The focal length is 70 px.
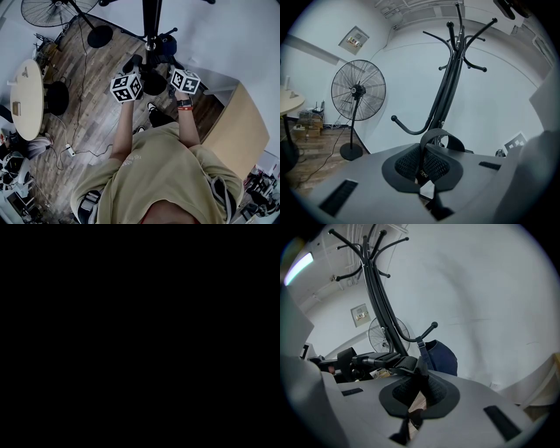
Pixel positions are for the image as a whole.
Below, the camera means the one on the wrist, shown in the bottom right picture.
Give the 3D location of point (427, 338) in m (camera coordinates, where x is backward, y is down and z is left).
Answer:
(-0.842, 0.026, -0.090)

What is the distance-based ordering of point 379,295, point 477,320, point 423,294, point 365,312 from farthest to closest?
1. point 365,312
2. point 423,294
3. point 477,320
4. point 379,295

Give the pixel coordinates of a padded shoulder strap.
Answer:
(411,365)

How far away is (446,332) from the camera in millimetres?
576

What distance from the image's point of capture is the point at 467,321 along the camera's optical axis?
1.283 ft

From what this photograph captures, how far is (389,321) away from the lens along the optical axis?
0.585 ft

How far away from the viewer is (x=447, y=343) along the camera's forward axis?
62.1 centimetres

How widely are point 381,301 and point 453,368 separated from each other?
0.985 feet

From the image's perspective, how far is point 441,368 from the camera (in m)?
0.17

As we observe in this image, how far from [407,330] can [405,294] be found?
23.02 inches

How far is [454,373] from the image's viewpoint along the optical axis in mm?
181

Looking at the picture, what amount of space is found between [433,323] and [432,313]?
43.6cm

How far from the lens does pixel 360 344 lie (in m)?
1.58

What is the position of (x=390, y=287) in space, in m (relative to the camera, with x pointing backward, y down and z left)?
(-1.024, -0.947, 0.583)

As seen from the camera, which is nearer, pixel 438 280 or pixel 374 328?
pixel 438 280

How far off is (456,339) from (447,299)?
33.3 centimetres

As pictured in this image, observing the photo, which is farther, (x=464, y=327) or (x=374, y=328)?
(x=374, y=328)

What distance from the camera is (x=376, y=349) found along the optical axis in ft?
3.93
